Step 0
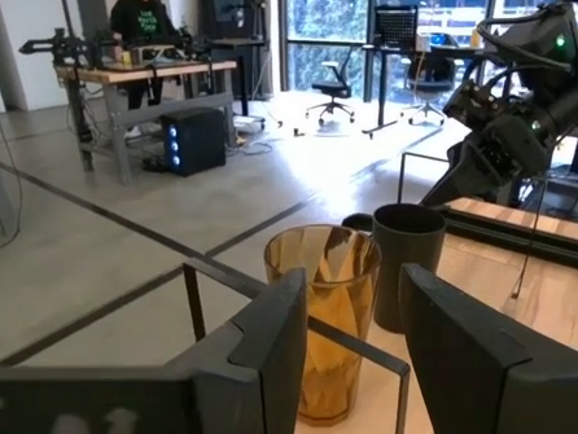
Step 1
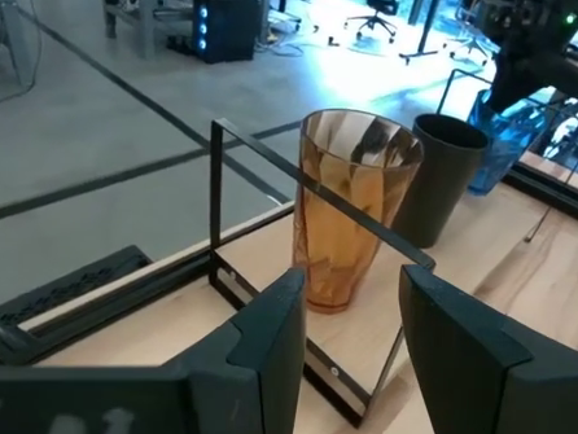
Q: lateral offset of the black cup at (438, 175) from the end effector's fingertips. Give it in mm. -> right by 111
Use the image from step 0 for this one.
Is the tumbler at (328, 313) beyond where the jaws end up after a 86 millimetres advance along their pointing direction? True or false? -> true
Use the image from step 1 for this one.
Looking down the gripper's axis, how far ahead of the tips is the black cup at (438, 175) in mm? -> 298
